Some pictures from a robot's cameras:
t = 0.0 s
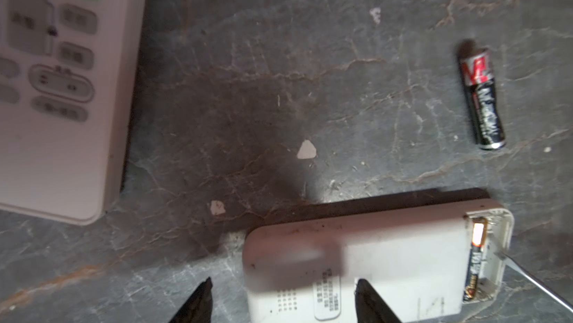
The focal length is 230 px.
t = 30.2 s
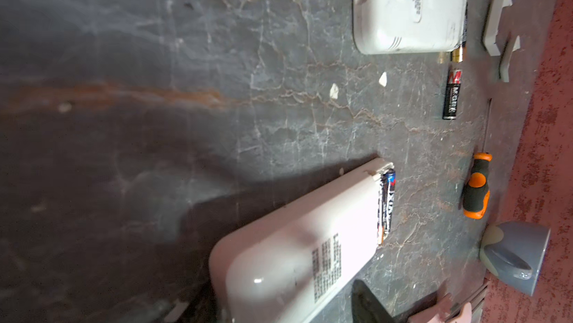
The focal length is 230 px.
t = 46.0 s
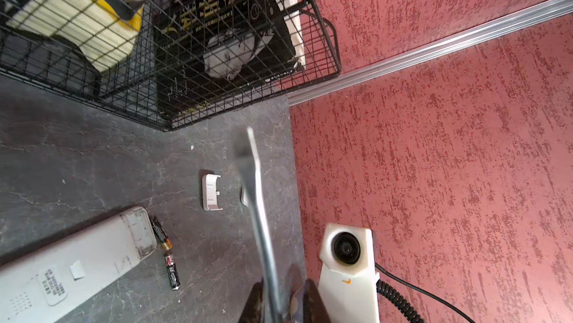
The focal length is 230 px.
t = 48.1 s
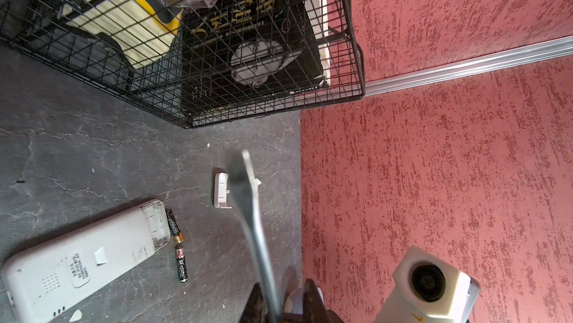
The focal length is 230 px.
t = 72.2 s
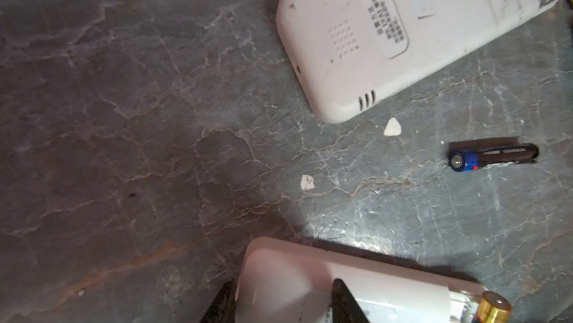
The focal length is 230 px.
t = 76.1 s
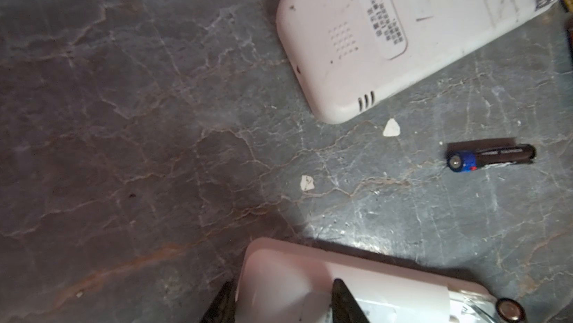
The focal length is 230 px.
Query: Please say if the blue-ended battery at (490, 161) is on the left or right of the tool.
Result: Right.
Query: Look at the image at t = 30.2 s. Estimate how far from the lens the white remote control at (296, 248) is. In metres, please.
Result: 0.093m.
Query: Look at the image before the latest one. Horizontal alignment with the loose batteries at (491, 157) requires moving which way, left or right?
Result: Right.
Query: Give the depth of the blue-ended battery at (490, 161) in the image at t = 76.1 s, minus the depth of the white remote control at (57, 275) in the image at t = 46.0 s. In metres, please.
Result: -0.078m.
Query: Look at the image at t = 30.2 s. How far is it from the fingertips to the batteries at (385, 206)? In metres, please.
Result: 0.086m.
